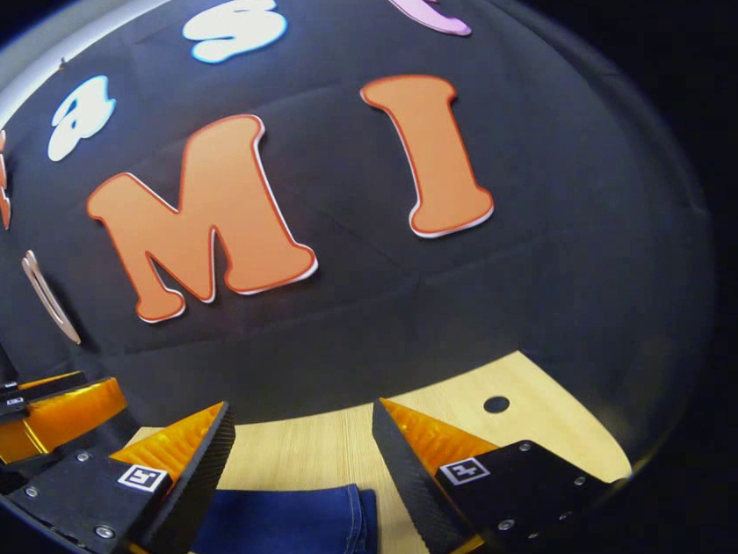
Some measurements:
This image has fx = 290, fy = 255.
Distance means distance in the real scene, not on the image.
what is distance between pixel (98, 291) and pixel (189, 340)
A straight line from pixel (98, 291) to pixel (189, 340) would be 8.7 in long.
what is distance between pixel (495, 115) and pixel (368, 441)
A straight line from pixel (495, 115) to pixel (368, 441) would be 29.0 in long.
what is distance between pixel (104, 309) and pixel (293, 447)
A straight line from pixel (104, 309) to pixel (293, 447) would be 20.3 in long.
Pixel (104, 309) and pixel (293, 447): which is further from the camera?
Given pixel (104, 309) and pixel (293, 447), the farther one from the lens is pixel (293, 447).
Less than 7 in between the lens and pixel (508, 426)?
no
